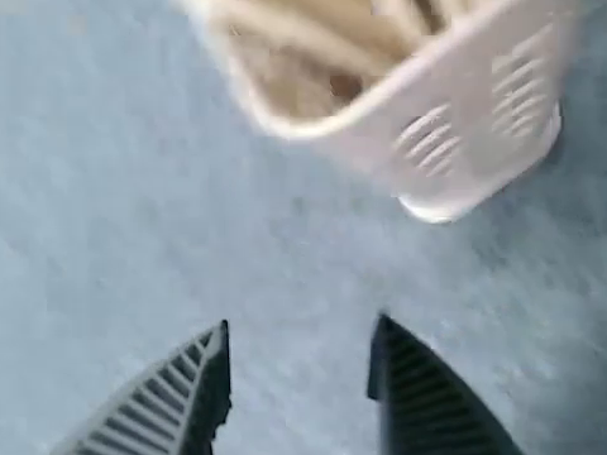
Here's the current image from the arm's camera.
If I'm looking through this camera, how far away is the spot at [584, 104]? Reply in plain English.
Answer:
From the viewpoint of this photo, the spot at [584, 104] is 0.227 meters away.
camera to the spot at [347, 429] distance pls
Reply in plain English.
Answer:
Measured from the camera, the spot at [347, 429] is 0.249 meters away.
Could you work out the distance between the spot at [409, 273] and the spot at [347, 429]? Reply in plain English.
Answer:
Measured in 3D, the distance from the spot at [409, 273] to the spot at [347, 429] is 0.074 meters.
